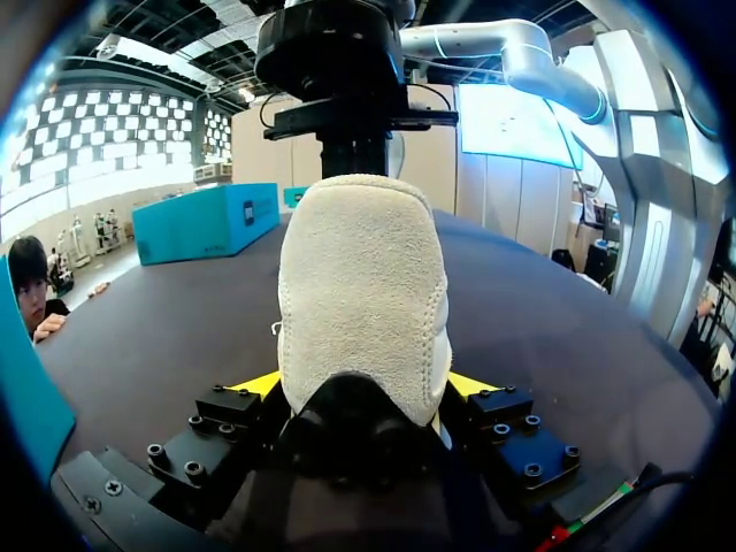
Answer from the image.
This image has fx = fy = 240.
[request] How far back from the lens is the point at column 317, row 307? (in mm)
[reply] 76
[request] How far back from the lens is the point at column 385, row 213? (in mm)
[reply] 75
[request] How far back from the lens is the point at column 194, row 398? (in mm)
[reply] 123
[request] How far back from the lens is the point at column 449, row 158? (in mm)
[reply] 1921
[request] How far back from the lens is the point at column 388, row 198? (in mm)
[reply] 76
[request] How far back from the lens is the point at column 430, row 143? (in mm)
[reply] 1894
